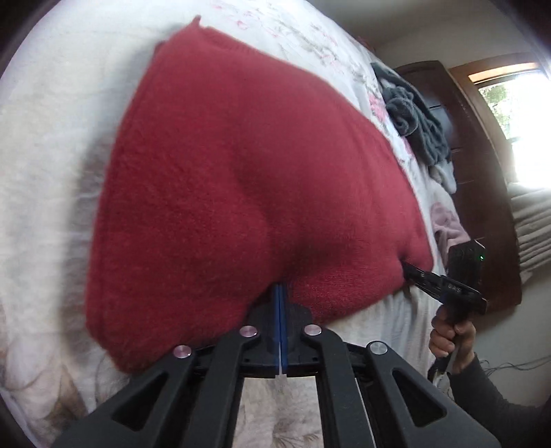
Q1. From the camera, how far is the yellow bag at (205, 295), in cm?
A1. not in view

